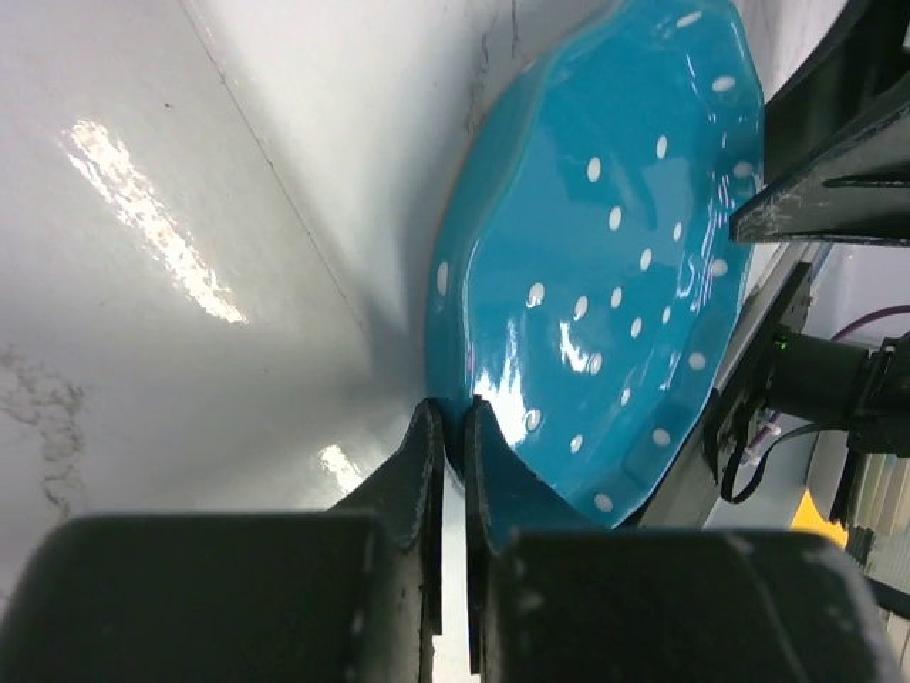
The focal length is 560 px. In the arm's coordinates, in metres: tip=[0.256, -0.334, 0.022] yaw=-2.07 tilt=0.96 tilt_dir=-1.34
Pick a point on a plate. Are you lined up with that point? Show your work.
Plate: pixel (589, 273)
Spot straight below the gripper: (420, 398)
Gap right in the image ≈ 0.070 m
Gap up in the image ≈ 0.027 m
Image right, in the arm's axes = (cos(yaw), sin(yaw)) = (cos(-2.07), sin(-2.07)) = (-0.479, -0.878)
Image up, in the arm's axes = (-sin(yaw), cos(yaw)) = (0.878, -0.479)
Move = gap right · image right + gap up · image up = 0.070 · (-0.479, -0.878) + 0.027 · (0.878, -0.479) = (-0.010, -0.074) m
Goal = tip + move = (0.256, -0.334) + (-0.010, -0.074) = (0.246, -0.408) m
Length of the move = √((-0.010)² + (-0.074)²) = 0.075 m
Lined up (within 0.02 m)? 0.075 ≥ 0.02, so no
